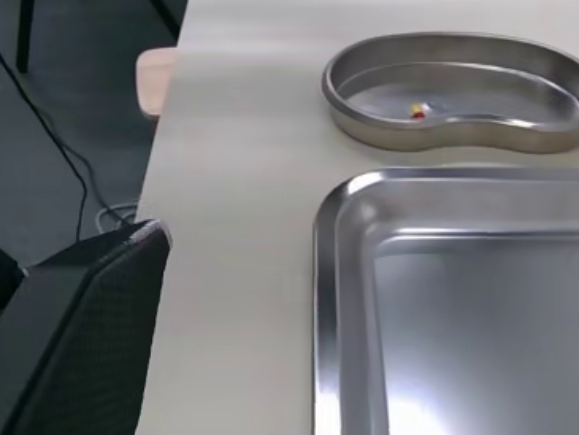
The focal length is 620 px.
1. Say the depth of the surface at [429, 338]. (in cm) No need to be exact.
26 cm.
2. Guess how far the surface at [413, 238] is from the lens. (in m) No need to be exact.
0.31 m.
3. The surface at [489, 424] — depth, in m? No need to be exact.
0.23 m.
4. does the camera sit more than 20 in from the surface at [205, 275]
No.
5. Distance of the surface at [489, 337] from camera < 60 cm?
Yes.
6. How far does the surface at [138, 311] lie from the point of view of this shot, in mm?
89 mm.
